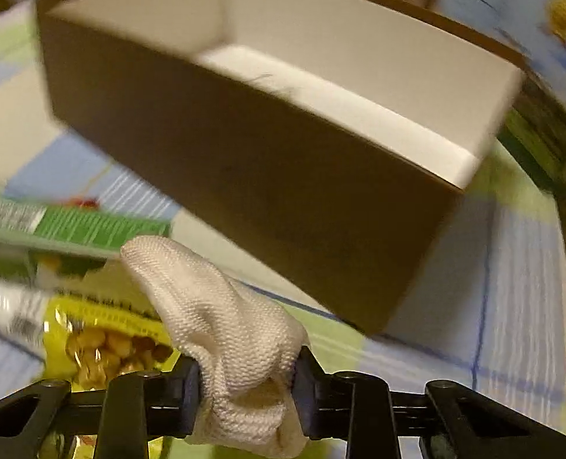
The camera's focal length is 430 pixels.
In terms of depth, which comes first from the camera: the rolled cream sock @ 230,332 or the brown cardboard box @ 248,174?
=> the rolled cream sock
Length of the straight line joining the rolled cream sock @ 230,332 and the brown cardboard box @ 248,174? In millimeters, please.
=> 128 millimeters
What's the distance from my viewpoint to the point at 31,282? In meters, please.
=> 0.215 meters
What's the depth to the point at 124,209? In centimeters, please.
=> 28.7 centimeters
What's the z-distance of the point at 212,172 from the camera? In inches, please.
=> 9.9 inches
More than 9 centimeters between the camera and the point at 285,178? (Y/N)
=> Y
